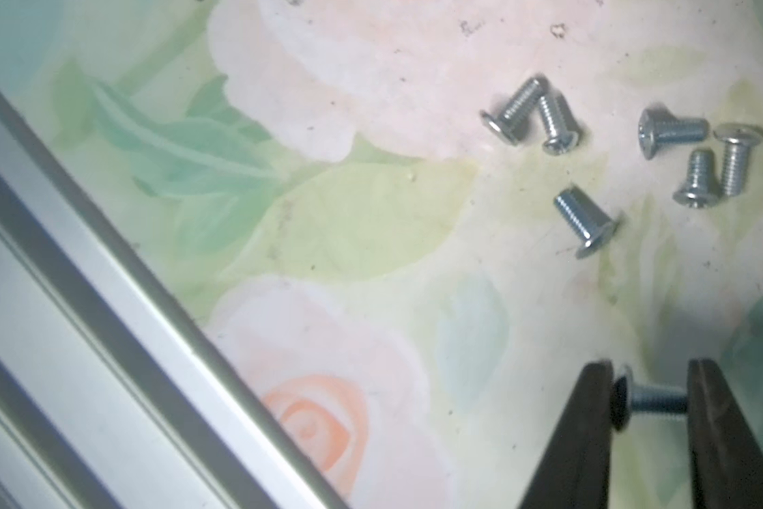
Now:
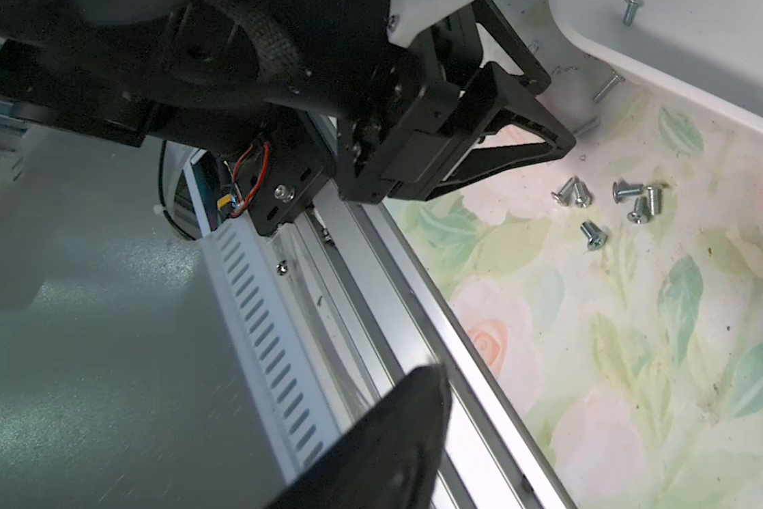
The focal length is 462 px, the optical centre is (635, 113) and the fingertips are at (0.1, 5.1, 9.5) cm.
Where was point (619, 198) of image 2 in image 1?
[655, 146]
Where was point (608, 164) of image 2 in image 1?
[622, 57]
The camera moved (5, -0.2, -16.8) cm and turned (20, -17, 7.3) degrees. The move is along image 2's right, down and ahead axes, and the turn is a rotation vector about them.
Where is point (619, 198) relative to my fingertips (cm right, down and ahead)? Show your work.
Match in image 1: (655, 146)
Lens distortion: small
With the camera's turn undone = (655, 146) rotated by (-20, 17, -7.3) degrees = (825, 315)
Disparity in x = 825 - 619 = 206 px
Pixels from centre = 825 - 635 = 190 px
Depth = (focal length * move right - pixels from centre * move ahead) / disparity = (462 * 5 - 190 * (-16.8)) / 206 = (2310 - (-3192)) / 206 = 5502 / 206 = 26.7 cm
Right of the camera ~ -0.9 cm
Down from the camera ~ 4.5 cm
From the fingertips = (right, down, depth) - fingertips = (-0.9, 4.5, 26.7) - (0.1, 5.1, 9.5) = (-1.0, -0.6, 17.2) cm
Between the fingers? no
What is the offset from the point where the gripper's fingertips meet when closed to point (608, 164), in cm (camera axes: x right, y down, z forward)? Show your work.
Match in image 1: (622, 57)
Lens distortion: small
With the camera's turn undone = (622, 57) rotated by (-20, 17, -7.3) degrees = (768, 215)
Disparity in x = 768 - 608 = 160 px
Pixels from centre = 768 - 635 = 133 px
Depth = (focal length * move right - pixels from centre * move ahead) / disparity = (462 * 5 - 133 * (-16.8)) / 160 = (2310 - (-2234.4)) / 160 = 4544.4 / 160 = 28.4 cm
Right of the camera ~ -1.7 cm
Down from the camera ~ 2.9 cm
From the fingertips = (right, down, depth) - fingertips = (-1.7, 2.9, 28.4) - (0.1, 5.1, 9.5) = (-1.8, -2.2, 18.9) cm
Between the fingers? no
